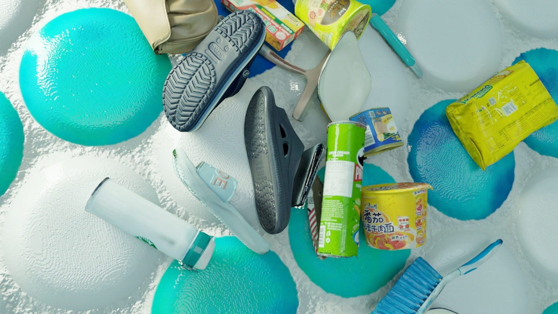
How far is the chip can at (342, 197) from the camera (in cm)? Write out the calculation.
Edge pixels: (345, 121), (337, 257)
Physical size parallel to the image plane ≈ 24.1 cm
Apparent size = √((345 − 337)² + (257 − 121)²) = 136 px
Focal length ≈ 400 px
Distance = focal length × physical size ÷ apparent size = 400 × 24.1 ÷ 136 = 70.9 cm
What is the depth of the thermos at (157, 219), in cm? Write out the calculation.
Edge pixels: (92, 192), (211, 257)
Physical size parallel to the image plane ≈ 23.3 cm
Apparent size = √((211 − 92)² + (257 − 192)²) = 136 px
Distance = focal length × physical size ÷ apparent size = 400 × 23.3 ÷ 136 = 68.5 cm
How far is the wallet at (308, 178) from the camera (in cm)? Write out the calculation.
Edge pixels: (318, 143), (292, 207)
Physical size parallel to the image plane ≈ 12.8 cm
Apparent size = √((318 − 292)² + (207 − 143)²) = 69 px
Distance = focal length × physical size ÷ apparent size = 400 × 12.8 ÷ 69 = 74.2 cm
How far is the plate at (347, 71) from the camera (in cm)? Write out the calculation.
Edge pixels: (347, 31), (346, 120)
Physical size parallel to the image plane ≈ 17.4 cm
Apparent size = √((347 − 346)² + (120 − 31)²) = 89 px
Distance = focal length × physical size ÷ apparent size = 400 × 17.4 ÷ 89 = 78.2 cm
